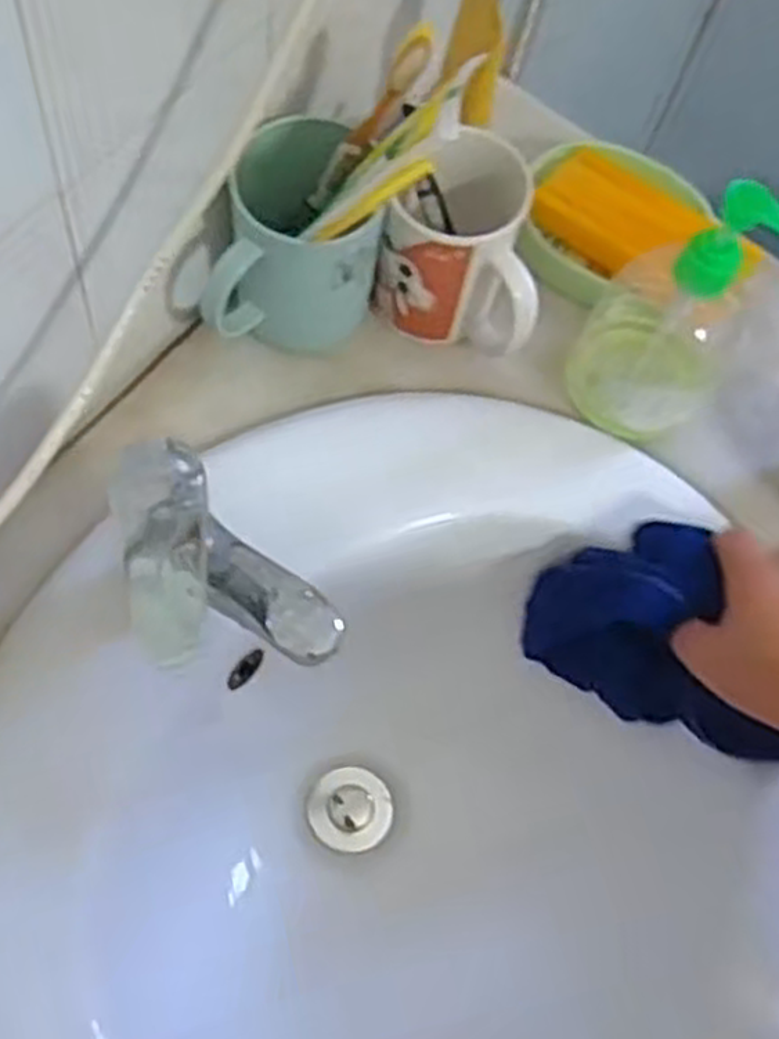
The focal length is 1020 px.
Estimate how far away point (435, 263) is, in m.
0.571
